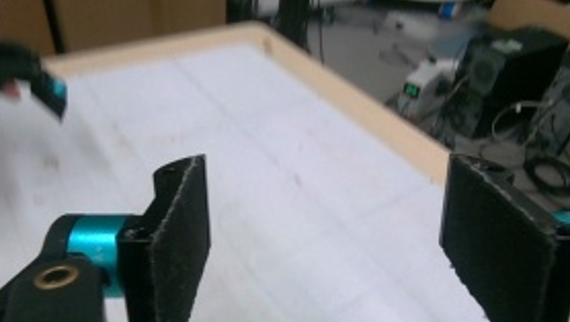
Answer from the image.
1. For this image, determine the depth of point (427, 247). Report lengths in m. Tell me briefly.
It's roughly 0.40 metres from the lens.
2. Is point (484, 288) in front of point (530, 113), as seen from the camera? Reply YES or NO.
YES
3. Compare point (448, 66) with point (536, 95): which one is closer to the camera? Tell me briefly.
Point (536, 95) is closer.
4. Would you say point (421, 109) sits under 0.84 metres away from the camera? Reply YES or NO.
NO
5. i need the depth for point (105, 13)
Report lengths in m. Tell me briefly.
Depth: 1.65 metres.
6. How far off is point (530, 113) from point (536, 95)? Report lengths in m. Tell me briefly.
Around 0.07 metres.
